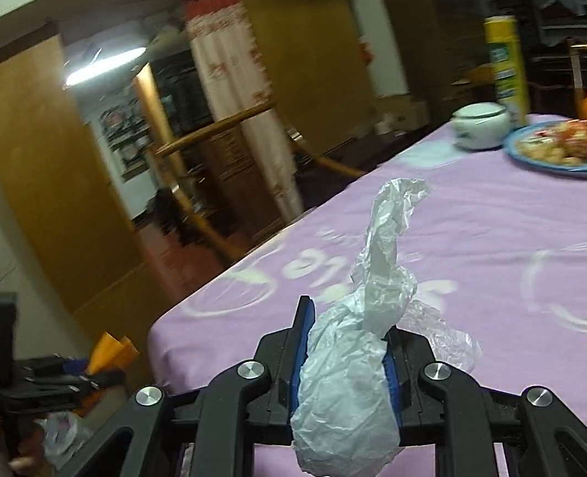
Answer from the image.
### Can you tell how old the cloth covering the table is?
No, I can't tell the cloth's age from a photo.

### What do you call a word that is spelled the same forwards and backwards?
A palindrome.

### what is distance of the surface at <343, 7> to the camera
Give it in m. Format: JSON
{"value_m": 2.23}

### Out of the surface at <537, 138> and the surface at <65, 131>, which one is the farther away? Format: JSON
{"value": "surface at <65, 131>"}

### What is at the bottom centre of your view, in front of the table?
It's a crumpled, whitish translucent plastic bag.

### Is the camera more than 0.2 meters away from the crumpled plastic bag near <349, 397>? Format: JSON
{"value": false}

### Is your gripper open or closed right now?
My gripper looks closed on something, with its fingers close together.

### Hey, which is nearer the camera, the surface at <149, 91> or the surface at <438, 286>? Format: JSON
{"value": "surface at <438, 286>"}

